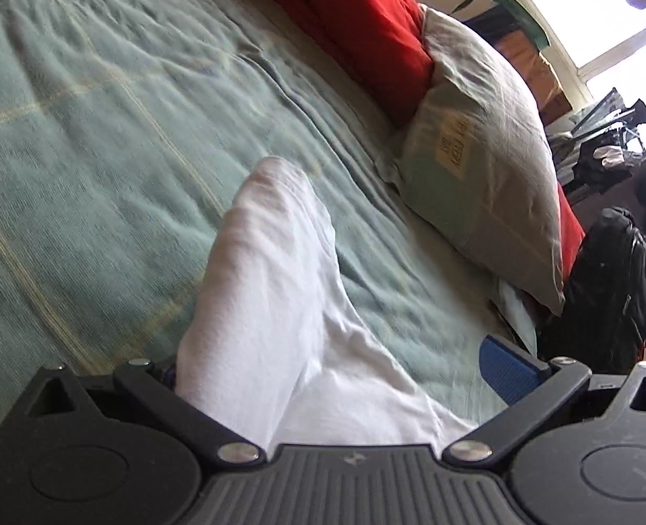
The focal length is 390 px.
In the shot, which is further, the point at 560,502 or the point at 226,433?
the point at 226,433

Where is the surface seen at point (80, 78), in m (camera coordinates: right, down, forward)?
(-0.182, -0.131, 0.226)

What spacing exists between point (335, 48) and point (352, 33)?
3.8 cm

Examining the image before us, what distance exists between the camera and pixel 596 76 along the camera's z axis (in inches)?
70.46

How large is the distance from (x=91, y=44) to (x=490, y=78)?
682 millimetres

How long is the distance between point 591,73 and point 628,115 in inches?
26.32

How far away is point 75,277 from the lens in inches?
7.19

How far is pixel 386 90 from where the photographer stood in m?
0.610

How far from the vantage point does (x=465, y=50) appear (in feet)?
2.287

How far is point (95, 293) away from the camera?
18.8 centimetres

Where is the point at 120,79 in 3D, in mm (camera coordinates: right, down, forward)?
(-162, -140, 256)

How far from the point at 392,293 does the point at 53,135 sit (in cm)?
33.9

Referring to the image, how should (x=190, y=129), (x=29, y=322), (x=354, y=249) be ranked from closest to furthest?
1. (x=29, y=322)
2. (x=190, y=129)
3. (x=354, y=249)

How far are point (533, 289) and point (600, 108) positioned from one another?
1.781 metres

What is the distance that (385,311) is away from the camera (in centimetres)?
38.0

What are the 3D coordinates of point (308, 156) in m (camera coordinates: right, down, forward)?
(-0.015, -0.110, 0.402)

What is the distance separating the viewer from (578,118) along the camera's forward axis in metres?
1.735

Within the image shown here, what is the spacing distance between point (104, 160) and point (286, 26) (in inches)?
16.95

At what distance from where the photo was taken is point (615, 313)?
0.614 m

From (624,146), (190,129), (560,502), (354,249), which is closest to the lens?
(560,502)

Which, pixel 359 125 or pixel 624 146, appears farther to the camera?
pixel 624 146

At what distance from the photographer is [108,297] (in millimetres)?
193
